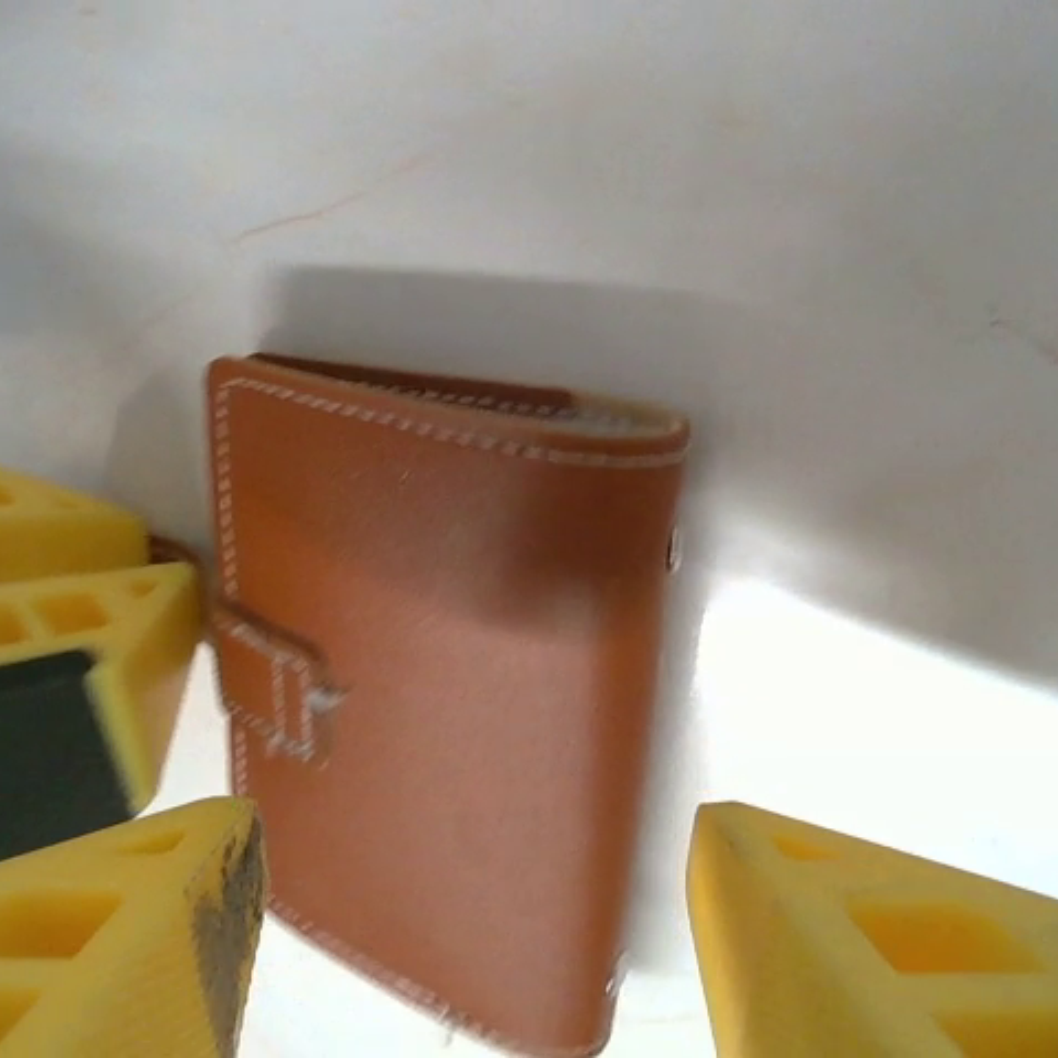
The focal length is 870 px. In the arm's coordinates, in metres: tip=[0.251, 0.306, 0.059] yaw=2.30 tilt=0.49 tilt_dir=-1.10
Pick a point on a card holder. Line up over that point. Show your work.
Card holder: at (441, 549)
Going straight down, the gripper lands at: (564, 727)
Error right in the picture ≈ -0.018 m
Error up in the picture ≈ 0.022 m
Picture right, in the arm's axes = (cos(yaw), sin(yaw)) = (cos(2.30), sin(2.30)) = (-0.666, 0.746)
Picture up, in the arm's axes = (-sin(yaw), cos(yaw)) = (-0.746, -0.666)
Move = error right × picture right + error up × picture up = -0.018 × (-0.666, 0.746) + 0.022 × (-0.746, -0.666) = (-0.004, -0.028) m
Target = tip + move = (0.251, 0.306) + (-0.004, -0.028) = (0.247, 0.278) m
Distance to move = √((-0.004)² + (-0.028)²) = 0.028 m
Lined up before the move (within 0.02 m)? 0.028 ≥ 0.02, so no
